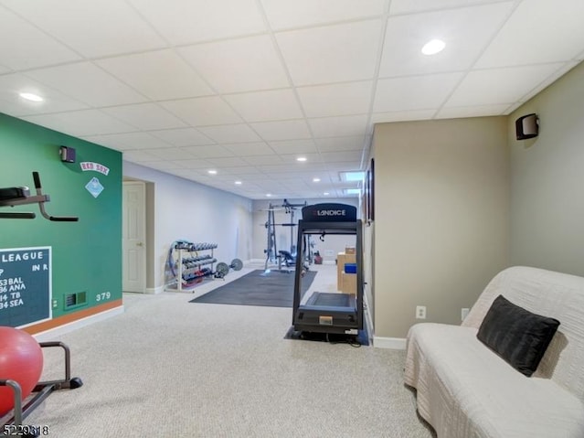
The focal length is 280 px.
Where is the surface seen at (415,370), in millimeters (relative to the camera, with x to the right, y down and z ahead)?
(936, 1150, 2123)

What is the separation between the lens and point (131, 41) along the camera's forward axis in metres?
1.70

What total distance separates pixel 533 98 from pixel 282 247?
332 inches

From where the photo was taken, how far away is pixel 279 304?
4712mm

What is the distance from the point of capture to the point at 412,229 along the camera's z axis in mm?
2943

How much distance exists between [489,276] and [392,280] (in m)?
0.94

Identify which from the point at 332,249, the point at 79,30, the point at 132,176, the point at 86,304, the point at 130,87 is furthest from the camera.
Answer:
the point at 332,249

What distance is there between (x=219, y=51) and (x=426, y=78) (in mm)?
1500

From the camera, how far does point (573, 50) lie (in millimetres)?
1758

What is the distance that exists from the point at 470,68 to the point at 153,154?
409cm

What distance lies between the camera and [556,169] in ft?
7.02

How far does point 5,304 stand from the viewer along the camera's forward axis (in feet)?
9.23

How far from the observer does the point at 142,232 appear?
5.39m

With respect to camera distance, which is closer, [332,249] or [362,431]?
[362,431]

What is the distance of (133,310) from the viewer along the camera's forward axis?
14.2ft

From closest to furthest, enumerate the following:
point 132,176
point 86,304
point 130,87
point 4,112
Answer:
point 130,87
point 4,112
point 86,304
point 132,176

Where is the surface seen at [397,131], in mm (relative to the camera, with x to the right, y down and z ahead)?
(1126, -939, 2996)

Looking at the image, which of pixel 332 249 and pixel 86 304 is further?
pixel 332 249

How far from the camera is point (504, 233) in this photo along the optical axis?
2789 millimetres

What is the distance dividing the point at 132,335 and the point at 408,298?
319 cm

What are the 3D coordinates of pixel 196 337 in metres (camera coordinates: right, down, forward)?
(-1.10, 1.38, 3.25)

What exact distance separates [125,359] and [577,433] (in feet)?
10.5

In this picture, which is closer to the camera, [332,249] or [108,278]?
[108,278]
